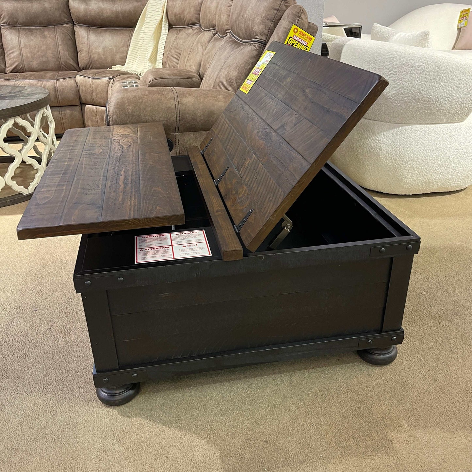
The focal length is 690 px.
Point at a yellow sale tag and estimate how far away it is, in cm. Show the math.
Position in the image: (256, 71)
Endpoints: (242, 91), (271, 51)
Size in the image = sqrt((271 - 242)^2 + (91 - 51)^2) = 49 px
True size: about 21.0 cm
Distance = focal length * true size / size in the image = 690 * 21.0 / 49 = 295.7 cm
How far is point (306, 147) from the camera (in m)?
2.231
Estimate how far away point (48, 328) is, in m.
2.768
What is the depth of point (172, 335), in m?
2.342
